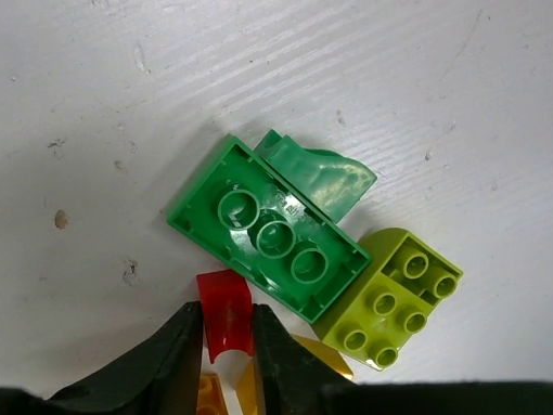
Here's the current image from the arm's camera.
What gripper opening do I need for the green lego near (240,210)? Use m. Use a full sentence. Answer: The estimated width of the green lego near (240,210) is 0.029 meters.
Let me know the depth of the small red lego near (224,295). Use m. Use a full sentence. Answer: From where the picture was taken, the small red lego near (224,295) is about 0.137 meters away.
